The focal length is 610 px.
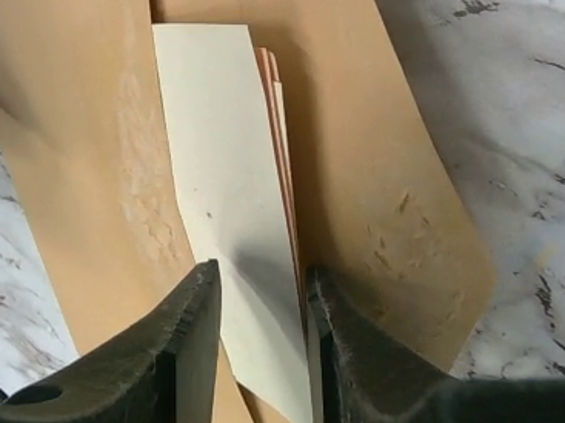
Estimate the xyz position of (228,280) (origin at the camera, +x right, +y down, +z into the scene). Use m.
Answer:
(-0.015, 0.020, 0.172)

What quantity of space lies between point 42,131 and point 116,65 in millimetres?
47

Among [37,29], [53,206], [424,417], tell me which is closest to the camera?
[424,417]

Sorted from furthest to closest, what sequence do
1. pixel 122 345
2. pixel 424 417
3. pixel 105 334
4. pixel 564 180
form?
pixel 105 334, pixel 564 180, pixel 122 345, pixel 424 417

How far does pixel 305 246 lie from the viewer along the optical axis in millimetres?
150

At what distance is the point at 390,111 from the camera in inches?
4.86

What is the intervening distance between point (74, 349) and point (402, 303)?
0.165 metres

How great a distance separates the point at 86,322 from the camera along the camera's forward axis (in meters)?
0.235

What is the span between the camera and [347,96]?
126mm

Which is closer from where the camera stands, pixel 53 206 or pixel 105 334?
pixel 53 206

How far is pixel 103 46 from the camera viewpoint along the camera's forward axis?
0.157m

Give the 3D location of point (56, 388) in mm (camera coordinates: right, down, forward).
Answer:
(-29, 22, 77)

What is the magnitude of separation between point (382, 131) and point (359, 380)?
0.063 meters

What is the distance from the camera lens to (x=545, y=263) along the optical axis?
128mm

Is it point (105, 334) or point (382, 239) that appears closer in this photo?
point (382, 239)

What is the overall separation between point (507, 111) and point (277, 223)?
5.7cm

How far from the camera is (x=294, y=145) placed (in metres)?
0.137

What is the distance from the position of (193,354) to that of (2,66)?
0.126 m

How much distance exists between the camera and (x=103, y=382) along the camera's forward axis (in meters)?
0.080

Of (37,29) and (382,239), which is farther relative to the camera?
(37,29)

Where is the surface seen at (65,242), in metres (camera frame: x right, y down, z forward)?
(-0.077, 0.011, 0.215)

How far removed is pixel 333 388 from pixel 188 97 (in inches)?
3.61

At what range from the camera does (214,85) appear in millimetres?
139
